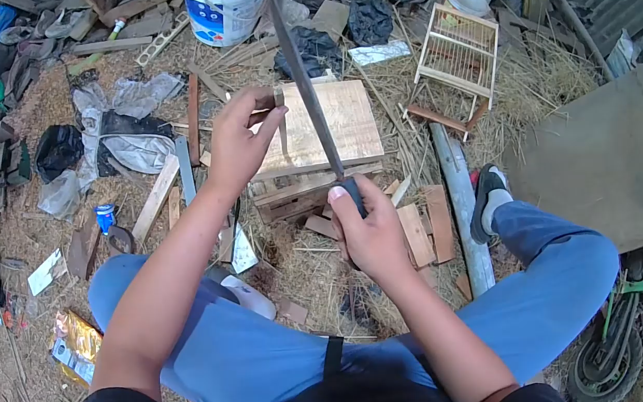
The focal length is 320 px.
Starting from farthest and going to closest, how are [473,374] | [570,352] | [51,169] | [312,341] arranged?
[570,352]
[51,169]
[312,341]
[473,374]

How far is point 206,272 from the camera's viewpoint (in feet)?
2.597

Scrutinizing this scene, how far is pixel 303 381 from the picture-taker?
1.365 feet

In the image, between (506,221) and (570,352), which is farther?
(570,352)

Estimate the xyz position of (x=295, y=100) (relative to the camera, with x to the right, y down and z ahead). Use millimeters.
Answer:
(-56, -222, 680)

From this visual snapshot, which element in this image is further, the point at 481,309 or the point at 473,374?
the point at 481,309

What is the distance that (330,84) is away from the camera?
697 millimetres

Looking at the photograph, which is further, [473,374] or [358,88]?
[358,88]

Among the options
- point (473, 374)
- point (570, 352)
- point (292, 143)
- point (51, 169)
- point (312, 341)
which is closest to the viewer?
point (473, 374)

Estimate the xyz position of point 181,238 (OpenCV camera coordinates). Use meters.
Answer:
(-0.166, 0.043, 0.351)

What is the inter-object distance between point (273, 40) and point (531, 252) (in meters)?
0.984

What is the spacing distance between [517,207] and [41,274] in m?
1.492

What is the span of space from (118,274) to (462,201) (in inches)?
35.04

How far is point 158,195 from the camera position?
858mm

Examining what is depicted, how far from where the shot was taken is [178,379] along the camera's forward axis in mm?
345

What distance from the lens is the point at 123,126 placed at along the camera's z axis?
2.747ft

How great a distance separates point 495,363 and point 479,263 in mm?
585

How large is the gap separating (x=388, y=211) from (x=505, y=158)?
0.846 m

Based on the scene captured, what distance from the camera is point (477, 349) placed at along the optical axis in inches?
13.00

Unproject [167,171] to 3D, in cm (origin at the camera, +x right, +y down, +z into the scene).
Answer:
(-45.9, -9.5, 87.3)

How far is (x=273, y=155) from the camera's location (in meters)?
0.634

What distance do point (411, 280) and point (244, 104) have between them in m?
0.281

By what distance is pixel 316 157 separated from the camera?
64.5 cm
